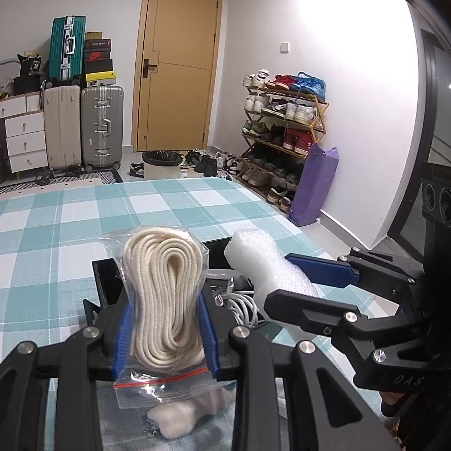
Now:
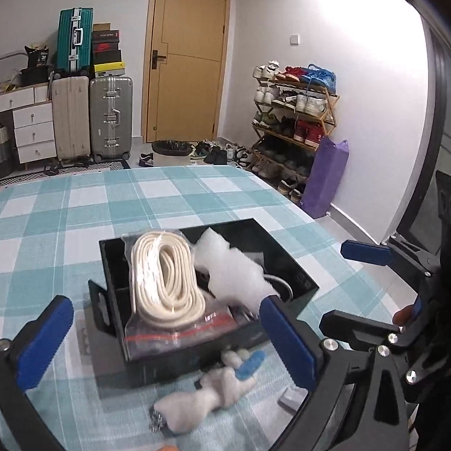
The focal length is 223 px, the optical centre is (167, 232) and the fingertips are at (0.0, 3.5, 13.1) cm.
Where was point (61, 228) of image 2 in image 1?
[55, 244]
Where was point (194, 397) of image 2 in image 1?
[185, 407]
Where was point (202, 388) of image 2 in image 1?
[192, 399]
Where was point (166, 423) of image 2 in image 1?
[159, 430]
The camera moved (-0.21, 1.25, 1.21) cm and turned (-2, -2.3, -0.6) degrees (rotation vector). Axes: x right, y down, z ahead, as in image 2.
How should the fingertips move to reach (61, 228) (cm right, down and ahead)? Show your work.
Match in image 1: (55, 244)
Lens distortion: too large to triangulate
Depth ~ 32.7 cm
Right of the camera ~ -16.8 cm
Down from the camera ~ -0.6 cm
From the fingertips = (right, down, depth) - fingertips = (-16.8, -0.6, 32.7) - (0.0, 3.5, 13.1) = (-16.8, -4.1, 19.6) cm
Between the fingers? no
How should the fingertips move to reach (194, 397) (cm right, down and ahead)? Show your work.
Match in image 1: (185, 407)
Lens distortion: too large to triangulate
Depth ~ 13.6 cm
Right of the camera ~ 2.1 cm
Down from the camera ~ 12.7 cm
From the fingertips = (right, down, depth) - fingertips = (2.1, 12.7, 13.6) - (0.0, 3.5, 13.1) = (2.1, 9.2, 0.5) cm
Between the fingers? no
